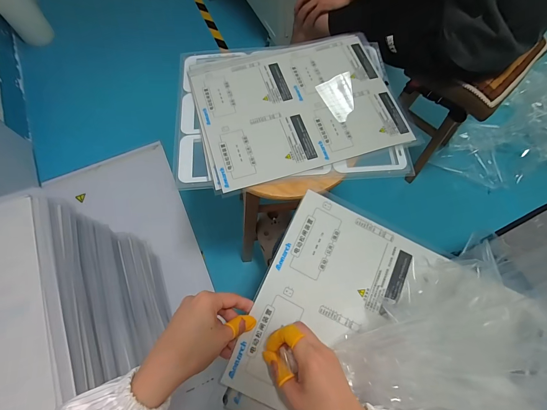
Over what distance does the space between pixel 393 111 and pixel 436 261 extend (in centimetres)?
29.9

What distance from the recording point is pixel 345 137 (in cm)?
53.9

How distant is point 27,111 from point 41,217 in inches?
50.09

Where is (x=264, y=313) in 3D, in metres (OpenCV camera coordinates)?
(-0.011, 0.138, 0.372)

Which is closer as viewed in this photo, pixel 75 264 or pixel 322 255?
pixel 322 255

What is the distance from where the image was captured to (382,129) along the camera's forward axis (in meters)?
0.543

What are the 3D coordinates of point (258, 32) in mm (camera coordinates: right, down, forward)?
(-76, -869, 1467)

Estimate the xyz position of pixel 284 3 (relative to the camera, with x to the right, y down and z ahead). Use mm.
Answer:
(44, -809, 1169)

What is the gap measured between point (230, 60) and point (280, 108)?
16.0 centimetres

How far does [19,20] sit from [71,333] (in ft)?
6.102

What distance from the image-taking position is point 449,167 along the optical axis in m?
1.202

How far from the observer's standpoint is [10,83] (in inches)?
54.24

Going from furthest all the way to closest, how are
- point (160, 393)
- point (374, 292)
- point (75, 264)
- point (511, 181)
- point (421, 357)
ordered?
point (511, 181)
point (75, 264)
point (374, 292)
point (421, 357)
point (160, 393)

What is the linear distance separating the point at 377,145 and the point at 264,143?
206mm

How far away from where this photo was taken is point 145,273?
882 mm

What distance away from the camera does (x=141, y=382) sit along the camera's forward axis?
0.264 meters

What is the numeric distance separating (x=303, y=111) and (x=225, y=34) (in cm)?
126.0

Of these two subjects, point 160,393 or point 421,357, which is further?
point 421,357

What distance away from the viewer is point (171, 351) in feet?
0.901

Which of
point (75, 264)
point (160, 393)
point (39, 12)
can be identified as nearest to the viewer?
point (160, 393)

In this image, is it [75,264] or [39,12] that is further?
[39,12]

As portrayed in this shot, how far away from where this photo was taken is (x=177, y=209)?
1.154 meters

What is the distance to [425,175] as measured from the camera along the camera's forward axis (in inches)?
47.67
